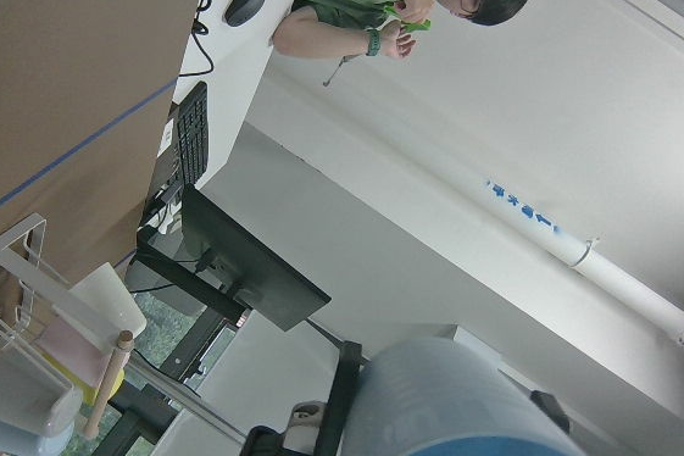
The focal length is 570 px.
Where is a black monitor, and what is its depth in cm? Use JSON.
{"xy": [262, 282], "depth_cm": 109.2}
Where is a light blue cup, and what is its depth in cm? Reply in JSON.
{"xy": [444, 438], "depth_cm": 18.5}
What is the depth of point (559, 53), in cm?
232.6
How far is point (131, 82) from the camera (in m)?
0.627
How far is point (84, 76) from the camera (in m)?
0.536
